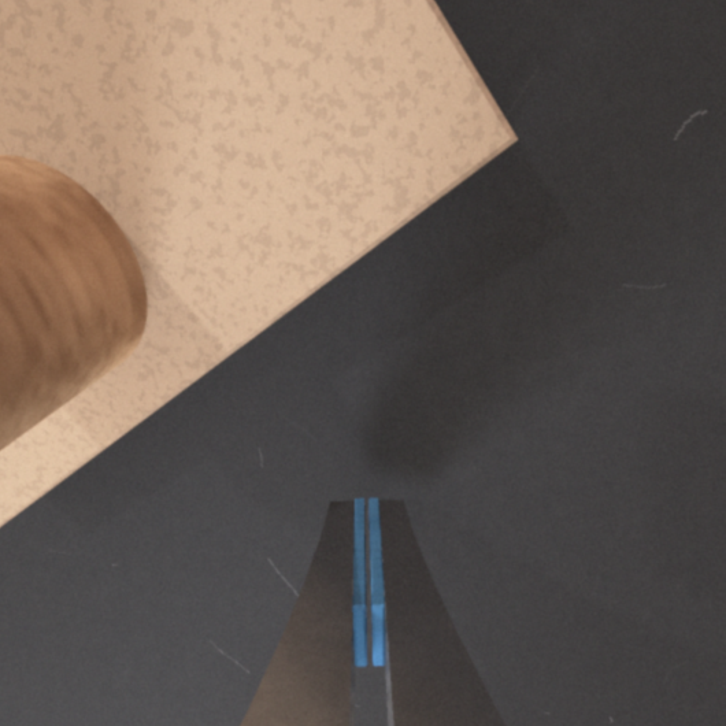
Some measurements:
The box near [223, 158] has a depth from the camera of 7.6 cm.
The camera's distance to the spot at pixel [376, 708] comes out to 18.4 cm.
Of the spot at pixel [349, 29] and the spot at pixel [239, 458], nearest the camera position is the spot at pixel [349, 29].
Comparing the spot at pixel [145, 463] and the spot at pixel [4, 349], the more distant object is the spot at pixel [145, 463].
